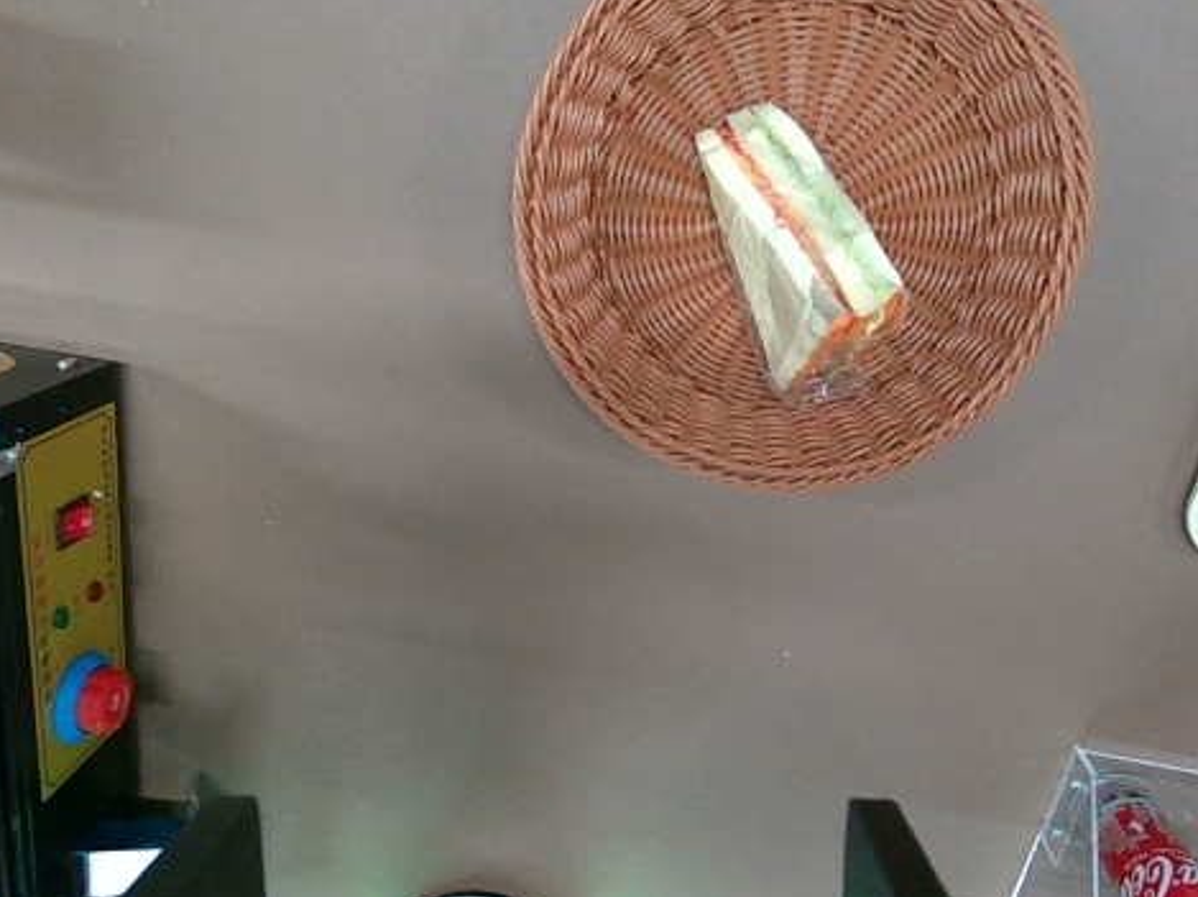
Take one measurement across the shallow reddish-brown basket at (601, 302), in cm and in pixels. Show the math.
Real size ≈ 29.0 cm
Edge pixels: (514, 192), (1091, 192)
Size in the image = 1091 − 514 = 577 px
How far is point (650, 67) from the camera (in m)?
0.524
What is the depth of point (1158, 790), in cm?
65.9
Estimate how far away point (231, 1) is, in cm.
53.6
